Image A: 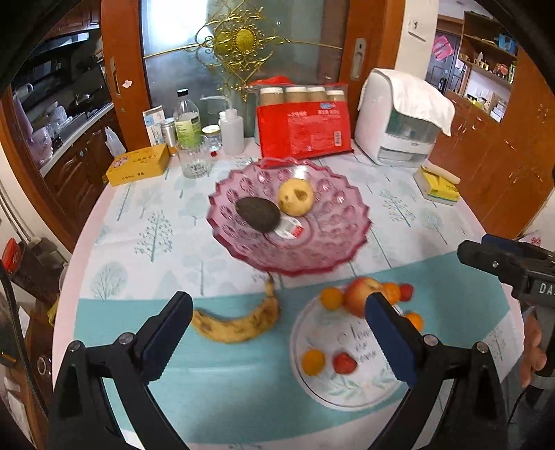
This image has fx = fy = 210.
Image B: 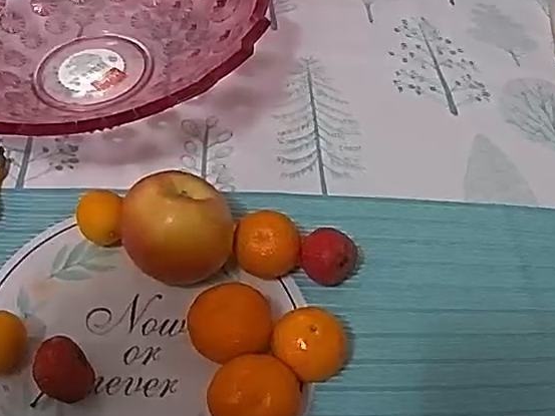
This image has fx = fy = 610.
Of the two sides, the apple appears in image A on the right.
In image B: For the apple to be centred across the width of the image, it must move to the right.
